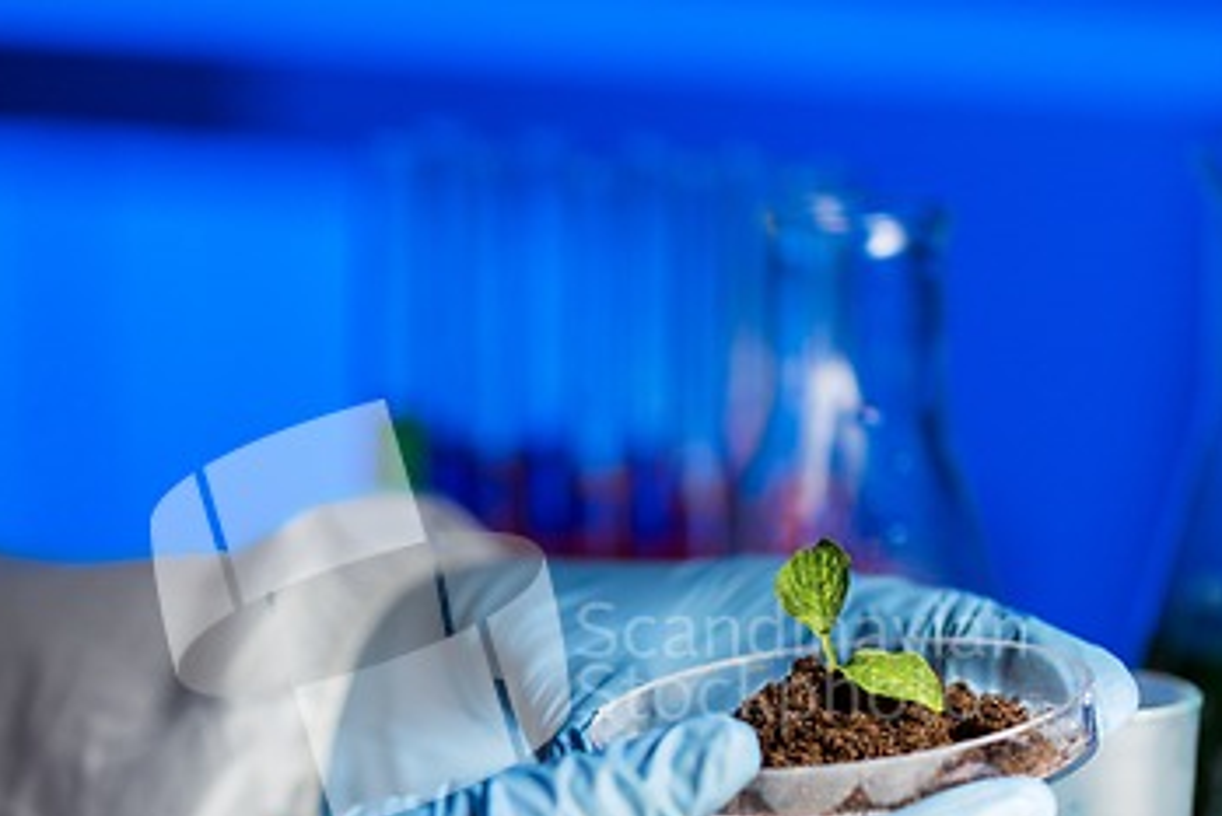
The additional distance from the camera to pixel <271, 397>, beyond the clear plastic dish located at <884, 775>, is fifty centimetres.
The estimated depth of pixel <355, 113> from the camera is one hundred sixteen centimetres.
The vector from the clear plastic dish located at <884, 775> to pixel <320, 236> has a length of fifty-three centimetres.
Pixel <859, 26> is at a depth of one hundred ten centimetres.
The distance from the camera to pixel <320, 236> is one hundred eighteen centimetres.
The vector from pixel <355, 113> to pixel <271, 397> has a length of nine centimetres.
